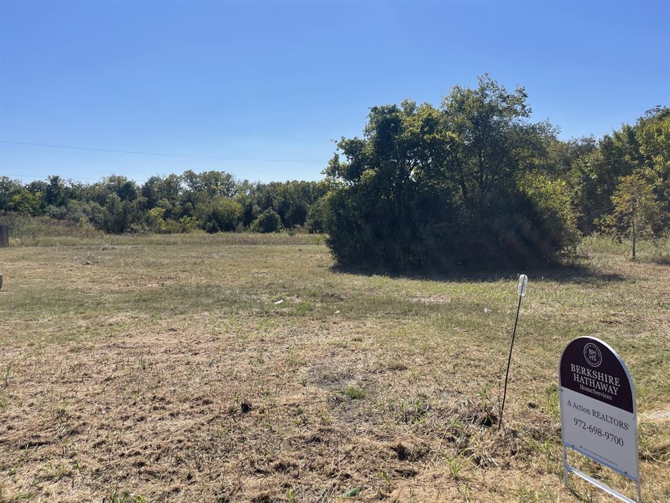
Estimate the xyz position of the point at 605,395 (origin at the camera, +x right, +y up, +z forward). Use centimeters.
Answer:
(169, -90, 267)

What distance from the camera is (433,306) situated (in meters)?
9.56

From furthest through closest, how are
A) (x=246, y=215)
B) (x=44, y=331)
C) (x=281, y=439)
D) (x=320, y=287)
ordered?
1. (x=246, y=215)
2. (x=320, y=287)
3. (x=44, y=331)
4. (x=281, y=439)

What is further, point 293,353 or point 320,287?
point 320,287

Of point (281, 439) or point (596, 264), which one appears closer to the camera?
point (281, 439)

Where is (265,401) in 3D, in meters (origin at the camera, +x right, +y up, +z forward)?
(-0.71, -1.53, 4.39)

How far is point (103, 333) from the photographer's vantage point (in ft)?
23.6

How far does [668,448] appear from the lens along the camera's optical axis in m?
3.45

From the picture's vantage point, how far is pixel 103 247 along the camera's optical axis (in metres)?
27.6

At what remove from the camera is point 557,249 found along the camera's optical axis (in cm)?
1709

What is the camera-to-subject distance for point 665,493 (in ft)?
9.45

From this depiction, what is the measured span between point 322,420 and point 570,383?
2136mm

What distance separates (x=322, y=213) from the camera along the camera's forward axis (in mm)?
20578

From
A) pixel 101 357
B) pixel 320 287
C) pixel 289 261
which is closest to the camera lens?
pixel 101 357

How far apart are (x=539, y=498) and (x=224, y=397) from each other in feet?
9.82

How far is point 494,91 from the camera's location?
17875 millimetres

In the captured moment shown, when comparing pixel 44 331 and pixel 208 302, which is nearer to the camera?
pixel 44 331

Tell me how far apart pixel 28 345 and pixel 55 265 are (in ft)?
43.7

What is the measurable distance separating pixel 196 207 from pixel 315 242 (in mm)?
32831

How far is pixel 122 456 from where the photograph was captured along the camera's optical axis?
11.3ft

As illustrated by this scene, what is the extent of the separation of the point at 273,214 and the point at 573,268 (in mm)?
39342

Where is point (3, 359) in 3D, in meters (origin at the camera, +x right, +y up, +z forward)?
(-4.48, -1.46, 5.79)

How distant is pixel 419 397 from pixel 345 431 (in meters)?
1.03
